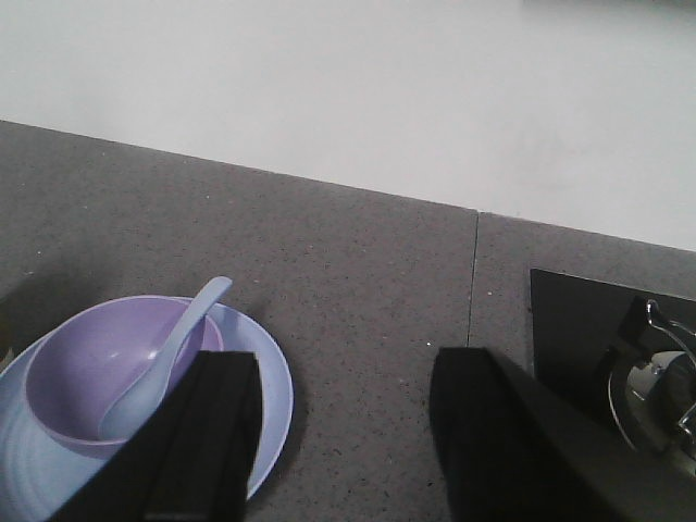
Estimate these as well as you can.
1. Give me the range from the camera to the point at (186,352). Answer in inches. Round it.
17 inches
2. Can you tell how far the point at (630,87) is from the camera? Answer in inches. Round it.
22 inches
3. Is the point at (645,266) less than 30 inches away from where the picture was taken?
yep
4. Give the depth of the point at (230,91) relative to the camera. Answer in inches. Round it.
27 inches
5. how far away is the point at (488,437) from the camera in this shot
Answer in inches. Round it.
3 inches
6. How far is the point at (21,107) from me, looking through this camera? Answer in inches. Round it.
30 inches
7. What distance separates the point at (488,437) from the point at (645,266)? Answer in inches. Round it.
24 inches
